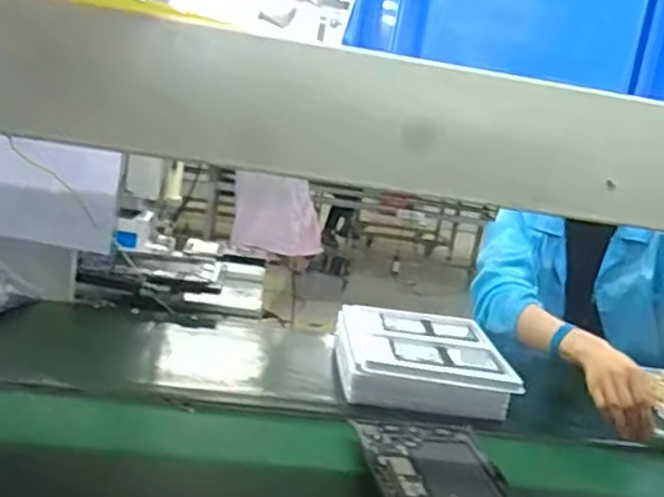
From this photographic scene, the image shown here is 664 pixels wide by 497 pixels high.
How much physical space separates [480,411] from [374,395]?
0.16m

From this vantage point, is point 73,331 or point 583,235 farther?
point 583,235

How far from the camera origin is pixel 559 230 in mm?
1374

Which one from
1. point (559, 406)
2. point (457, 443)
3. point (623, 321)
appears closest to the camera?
point (457, 443)

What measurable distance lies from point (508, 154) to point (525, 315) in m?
0.95

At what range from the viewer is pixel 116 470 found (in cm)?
97.0

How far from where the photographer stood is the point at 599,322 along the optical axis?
1.37 metres

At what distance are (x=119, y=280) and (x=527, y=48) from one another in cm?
98.0

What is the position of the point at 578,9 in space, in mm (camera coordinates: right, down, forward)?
(199, -193, 560)

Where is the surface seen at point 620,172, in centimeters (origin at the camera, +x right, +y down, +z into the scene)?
(11.4, -3.0, 27.3)

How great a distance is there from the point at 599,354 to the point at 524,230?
14.72 inches

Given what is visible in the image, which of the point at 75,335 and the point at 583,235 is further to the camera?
the point at 583,235

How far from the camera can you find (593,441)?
3.687 feet

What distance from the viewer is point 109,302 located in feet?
4.29

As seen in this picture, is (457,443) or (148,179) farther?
(148,179)

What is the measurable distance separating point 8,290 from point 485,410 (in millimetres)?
786

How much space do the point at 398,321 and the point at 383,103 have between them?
0.98 m

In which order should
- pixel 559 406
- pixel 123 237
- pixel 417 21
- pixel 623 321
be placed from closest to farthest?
pixel 417 21, pixel 559 406, pixel 623 321, pixel 123 237

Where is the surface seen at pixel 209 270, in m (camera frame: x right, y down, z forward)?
(-0.249, 0.045, 1.426)

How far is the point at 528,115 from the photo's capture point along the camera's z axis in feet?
0.88

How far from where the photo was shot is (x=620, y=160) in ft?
0.90

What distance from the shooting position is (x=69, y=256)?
1.29m

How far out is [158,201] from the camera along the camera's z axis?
155.8 centimetres
